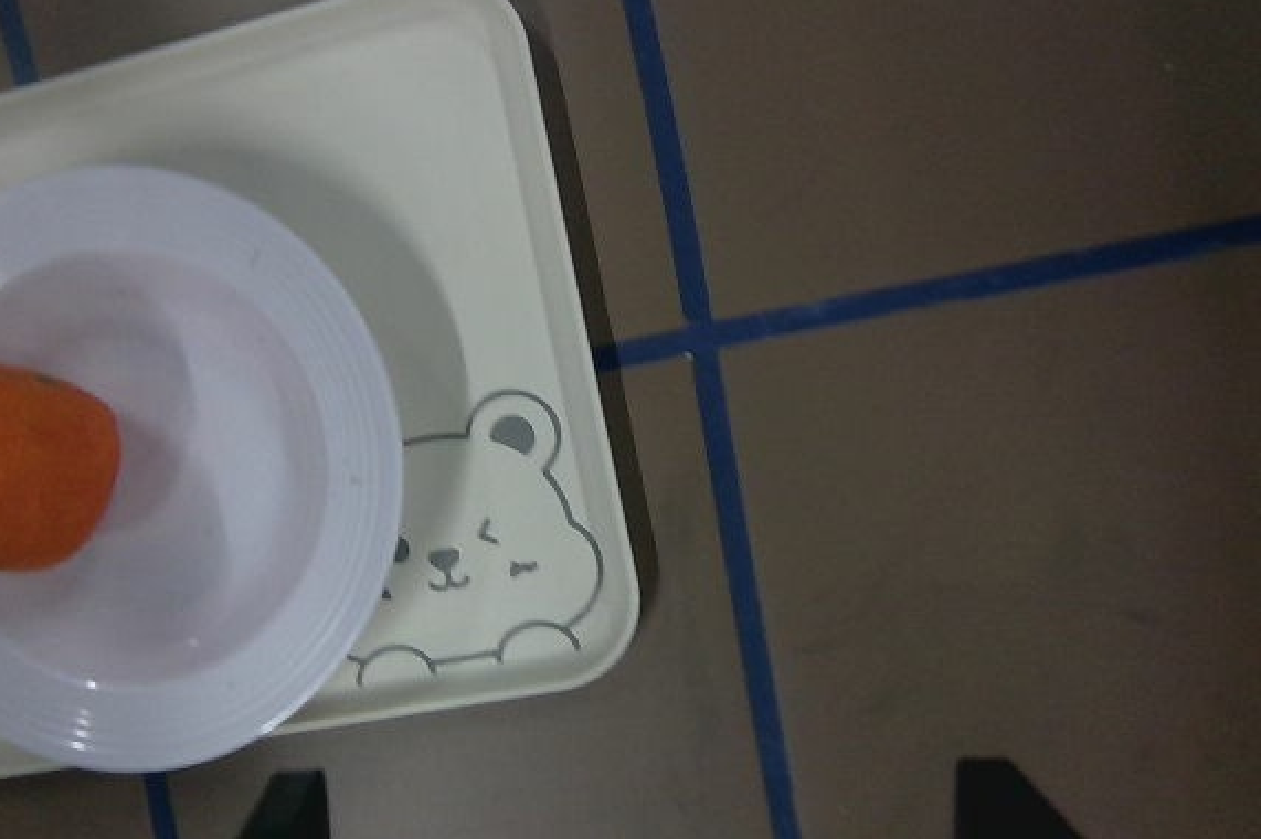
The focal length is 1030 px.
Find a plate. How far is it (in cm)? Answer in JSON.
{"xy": [224, 588], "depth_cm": 40.4}
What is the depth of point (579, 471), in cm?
37.8
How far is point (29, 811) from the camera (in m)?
0.42
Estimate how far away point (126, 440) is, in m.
0.41
